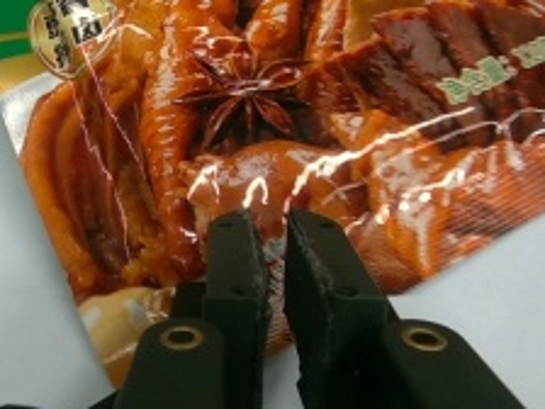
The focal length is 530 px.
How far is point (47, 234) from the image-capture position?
0.118 meters

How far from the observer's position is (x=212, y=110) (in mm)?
128

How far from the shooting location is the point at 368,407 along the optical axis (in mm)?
73

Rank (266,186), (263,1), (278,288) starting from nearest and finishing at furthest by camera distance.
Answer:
(278,288) < (266,186) < (263,1)

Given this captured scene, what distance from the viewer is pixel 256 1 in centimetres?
14.9

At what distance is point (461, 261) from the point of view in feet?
0.423

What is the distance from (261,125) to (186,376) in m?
0.079

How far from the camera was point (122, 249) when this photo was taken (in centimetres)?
11.7

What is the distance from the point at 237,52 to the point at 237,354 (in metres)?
0.087

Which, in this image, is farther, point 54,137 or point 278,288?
point 54,137

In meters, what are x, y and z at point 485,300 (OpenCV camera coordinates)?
(0.048, 0.022, 0.125)

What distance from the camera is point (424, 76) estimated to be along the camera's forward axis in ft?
0.467

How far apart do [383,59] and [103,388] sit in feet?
0.348

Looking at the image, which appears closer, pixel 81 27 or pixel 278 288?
pixel 278 288

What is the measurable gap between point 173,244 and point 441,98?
0.078 meters

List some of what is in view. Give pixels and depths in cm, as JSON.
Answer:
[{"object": "pouch", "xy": [339, 76], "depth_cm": 13.8}]

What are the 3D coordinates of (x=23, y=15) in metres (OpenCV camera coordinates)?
(-0.069, -0.052, 0.141)

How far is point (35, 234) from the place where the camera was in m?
0.123
